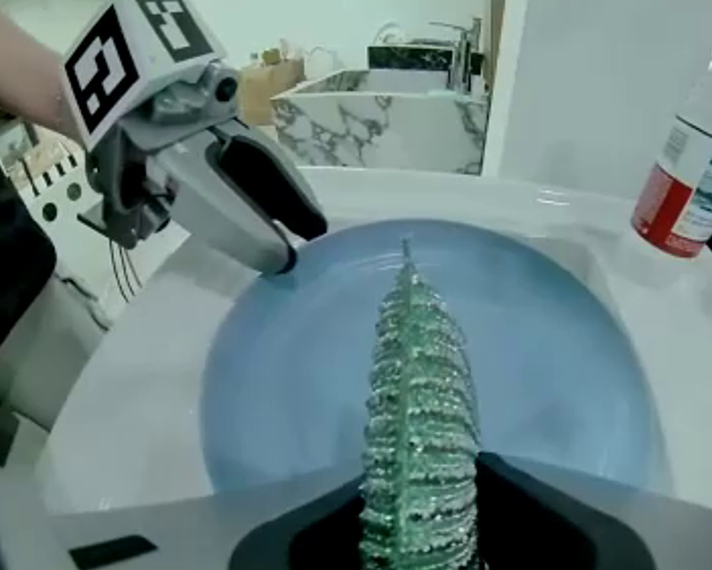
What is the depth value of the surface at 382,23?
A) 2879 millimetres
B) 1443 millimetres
A
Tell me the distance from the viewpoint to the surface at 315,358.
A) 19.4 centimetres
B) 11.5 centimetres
A
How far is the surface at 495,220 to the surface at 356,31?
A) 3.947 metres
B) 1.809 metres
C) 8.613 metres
A
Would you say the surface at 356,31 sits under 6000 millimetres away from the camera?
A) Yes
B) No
A
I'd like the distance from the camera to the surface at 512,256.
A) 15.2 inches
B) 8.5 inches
B
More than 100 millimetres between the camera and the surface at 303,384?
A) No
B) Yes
B
